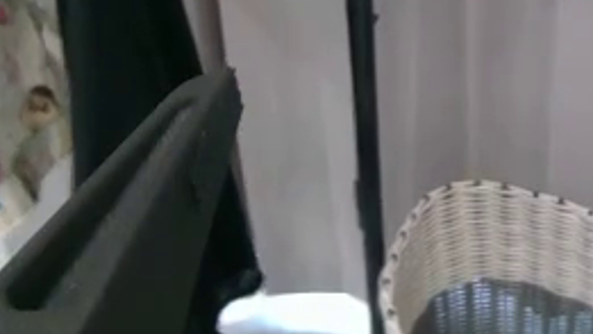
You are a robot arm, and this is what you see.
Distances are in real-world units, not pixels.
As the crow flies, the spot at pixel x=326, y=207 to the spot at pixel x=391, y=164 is 14 cm.
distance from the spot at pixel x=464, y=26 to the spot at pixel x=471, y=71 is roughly 7 cm
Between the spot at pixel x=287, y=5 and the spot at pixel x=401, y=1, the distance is 14 cm.
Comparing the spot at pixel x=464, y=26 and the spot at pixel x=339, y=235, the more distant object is the spot at pixel x=339, y=235.
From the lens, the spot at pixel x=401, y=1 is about 92 cm away.
